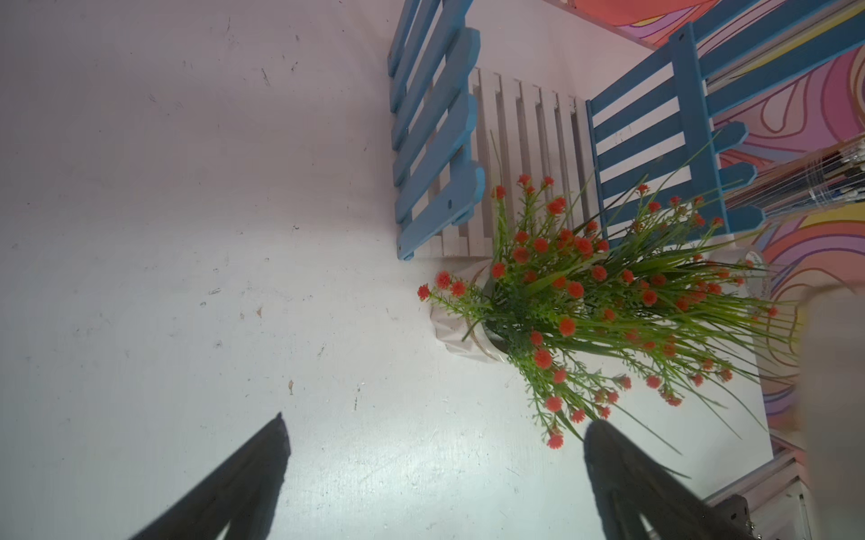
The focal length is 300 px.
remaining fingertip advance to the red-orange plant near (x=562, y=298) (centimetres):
10
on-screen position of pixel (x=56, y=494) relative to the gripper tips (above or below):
below
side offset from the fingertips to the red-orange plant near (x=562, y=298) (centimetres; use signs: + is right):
8
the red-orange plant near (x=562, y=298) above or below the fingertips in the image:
above
